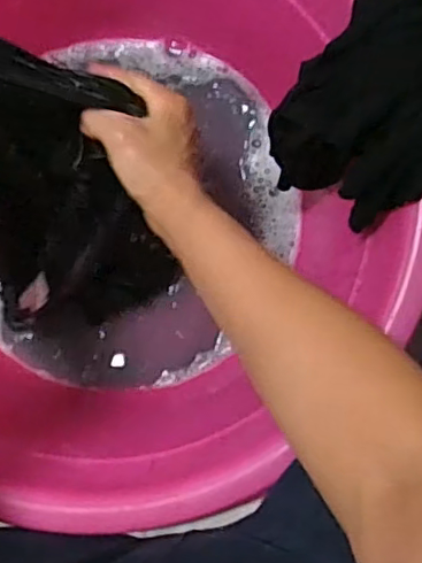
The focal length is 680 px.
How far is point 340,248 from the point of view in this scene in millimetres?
645

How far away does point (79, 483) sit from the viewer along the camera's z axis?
1.514 ft

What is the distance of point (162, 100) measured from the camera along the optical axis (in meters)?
0.450

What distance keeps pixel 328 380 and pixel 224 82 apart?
387 mm

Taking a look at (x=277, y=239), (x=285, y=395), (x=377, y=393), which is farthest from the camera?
(x=277, y=239)

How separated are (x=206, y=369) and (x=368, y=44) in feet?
1.073

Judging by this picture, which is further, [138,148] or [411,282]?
[411,282]

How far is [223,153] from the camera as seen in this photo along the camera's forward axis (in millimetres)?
652

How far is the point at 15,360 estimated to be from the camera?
0.634m

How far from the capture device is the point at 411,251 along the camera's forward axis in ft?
1.529

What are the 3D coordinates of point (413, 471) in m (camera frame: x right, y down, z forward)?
(0.090, 0.084, 0.311)

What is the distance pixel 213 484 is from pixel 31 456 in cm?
12.8

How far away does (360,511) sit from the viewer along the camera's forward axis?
12.98 inches

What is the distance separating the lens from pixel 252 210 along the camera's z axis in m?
0.645

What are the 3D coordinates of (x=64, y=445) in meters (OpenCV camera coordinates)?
(-0.107, 0.120, 0.492)

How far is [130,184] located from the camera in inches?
16.90

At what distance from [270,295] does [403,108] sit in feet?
0.525

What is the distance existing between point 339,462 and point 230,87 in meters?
0.415

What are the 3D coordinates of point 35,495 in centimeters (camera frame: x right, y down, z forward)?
(-11.9, 14.4, 45.3)

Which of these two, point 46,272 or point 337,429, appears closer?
point 337,429

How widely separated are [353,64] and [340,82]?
0.015 m

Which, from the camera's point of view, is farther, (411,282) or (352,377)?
(411,282)

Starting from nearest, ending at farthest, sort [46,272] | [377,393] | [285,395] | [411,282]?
1. [377,393]
2. [285,395]
3. [411,282]
4. [46,272]
